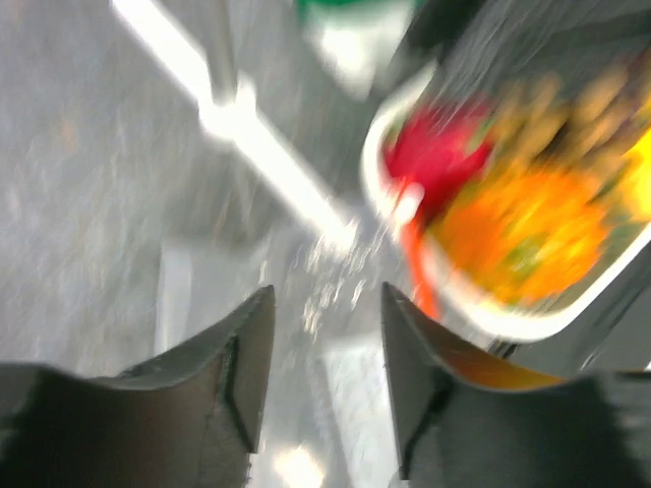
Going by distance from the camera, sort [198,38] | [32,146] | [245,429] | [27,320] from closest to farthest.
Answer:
1. [245,429]
2. [27,320]
3. [32,146]
4. [198,38]

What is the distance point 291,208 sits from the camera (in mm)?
391

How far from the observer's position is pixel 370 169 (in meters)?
0.33

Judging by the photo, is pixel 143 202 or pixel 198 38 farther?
pixel 198 38

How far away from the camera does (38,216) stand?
1.187 feet

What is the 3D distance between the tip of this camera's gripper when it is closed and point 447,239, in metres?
0.19

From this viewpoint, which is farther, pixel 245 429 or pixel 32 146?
pixel 32 146

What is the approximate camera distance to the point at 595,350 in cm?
39.6

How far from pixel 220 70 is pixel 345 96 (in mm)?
137

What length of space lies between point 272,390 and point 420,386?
29.7 centimetres

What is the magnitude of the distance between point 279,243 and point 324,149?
108 mm

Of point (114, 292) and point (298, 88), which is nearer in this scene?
point (114, 292)

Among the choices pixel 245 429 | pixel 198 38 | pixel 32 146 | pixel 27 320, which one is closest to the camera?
pixel 245 429

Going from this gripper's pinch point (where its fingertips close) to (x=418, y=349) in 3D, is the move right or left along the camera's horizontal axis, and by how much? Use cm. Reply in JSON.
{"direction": "right", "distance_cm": 2.2}

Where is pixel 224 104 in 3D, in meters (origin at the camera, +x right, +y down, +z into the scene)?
(-0.102, -0.134, 0.378)

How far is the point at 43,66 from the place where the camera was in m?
0.39

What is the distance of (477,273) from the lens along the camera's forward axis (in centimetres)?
29.8

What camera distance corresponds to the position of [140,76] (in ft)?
1.31

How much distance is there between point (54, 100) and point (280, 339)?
0.32 meters

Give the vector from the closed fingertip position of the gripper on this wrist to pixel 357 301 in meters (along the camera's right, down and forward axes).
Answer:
(0.027, 0.035, 0.232)

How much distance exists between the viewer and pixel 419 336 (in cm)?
9.9

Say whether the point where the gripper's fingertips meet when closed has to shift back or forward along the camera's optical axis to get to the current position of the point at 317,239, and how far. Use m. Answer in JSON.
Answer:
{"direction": "forward", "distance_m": 0.239}

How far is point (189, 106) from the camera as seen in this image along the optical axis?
400 millimetres

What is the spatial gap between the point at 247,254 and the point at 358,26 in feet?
0.88

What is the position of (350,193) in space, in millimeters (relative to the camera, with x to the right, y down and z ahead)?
(19, -52, 401)

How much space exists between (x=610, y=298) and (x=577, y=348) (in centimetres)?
6.7

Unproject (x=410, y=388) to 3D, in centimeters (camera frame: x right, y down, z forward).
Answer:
(1.9, 3.5, 9.6)
